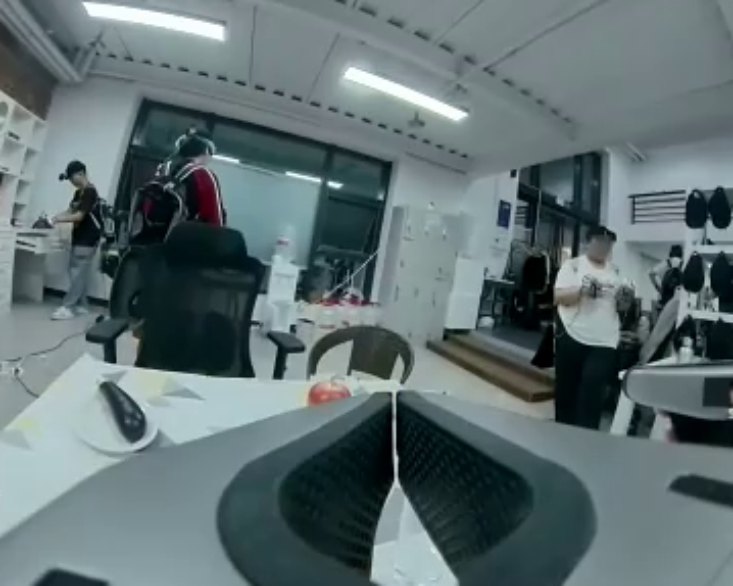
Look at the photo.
Where in the image do you see a black office chair, and how far from the camera (in feet)? Answer: 192,309, 3.9 ft
